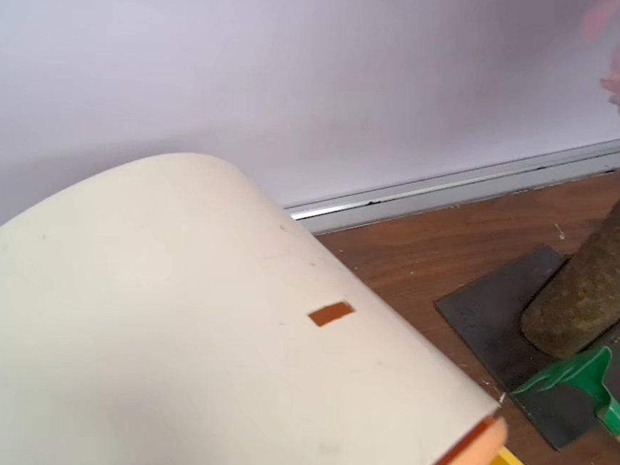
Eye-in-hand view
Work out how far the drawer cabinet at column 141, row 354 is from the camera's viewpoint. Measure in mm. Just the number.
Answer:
152
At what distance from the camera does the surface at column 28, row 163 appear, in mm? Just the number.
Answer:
370
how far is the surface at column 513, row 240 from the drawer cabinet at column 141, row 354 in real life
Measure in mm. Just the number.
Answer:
454
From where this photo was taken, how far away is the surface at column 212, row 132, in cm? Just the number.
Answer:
41
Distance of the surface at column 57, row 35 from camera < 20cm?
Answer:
No
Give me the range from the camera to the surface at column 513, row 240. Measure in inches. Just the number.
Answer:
21
